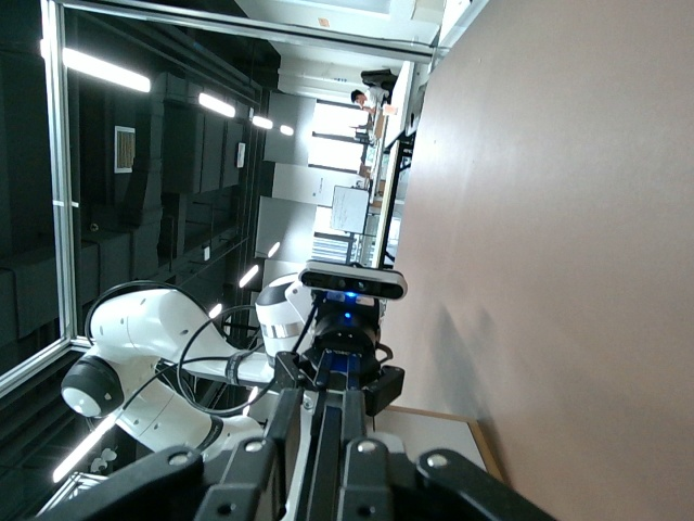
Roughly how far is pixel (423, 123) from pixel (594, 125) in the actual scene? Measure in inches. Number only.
39.5
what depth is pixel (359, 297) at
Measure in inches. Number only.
19.0
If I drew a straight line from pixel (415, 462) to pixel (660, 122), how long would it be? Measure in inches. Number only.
9.3
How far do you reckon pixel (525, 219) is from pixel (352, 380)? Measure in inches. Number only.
8.8
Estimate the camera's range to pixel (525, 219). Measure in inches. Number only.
15.8
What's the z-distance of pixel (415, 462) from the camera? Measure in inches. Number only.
4.6
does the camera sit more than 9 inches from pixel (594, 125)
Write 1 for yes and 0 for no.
1
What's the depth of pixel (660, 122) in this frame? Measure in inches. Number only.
9.1
